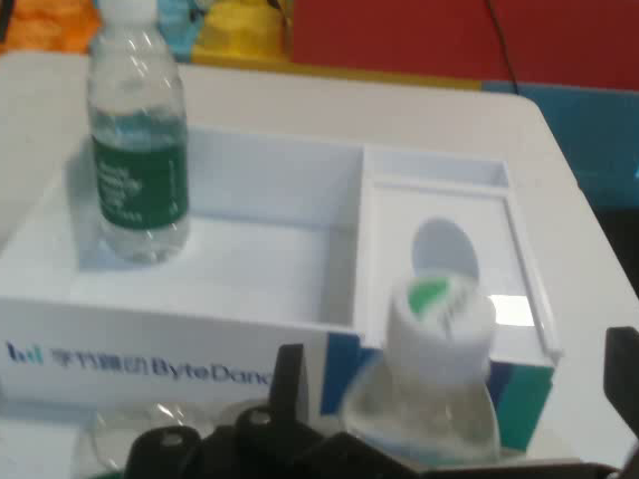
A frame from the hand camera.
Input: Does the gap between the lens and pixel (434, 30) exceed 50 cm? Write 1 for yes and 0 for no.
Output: 1
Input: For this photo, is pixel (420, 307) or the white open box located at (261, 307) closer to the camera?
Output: pixel (420, 307)
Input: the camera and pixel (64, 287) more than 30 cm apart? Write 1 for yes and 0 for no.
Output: 1
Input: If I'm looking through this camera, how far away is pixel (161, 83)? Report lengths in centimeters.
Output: approx. 41.4 cm
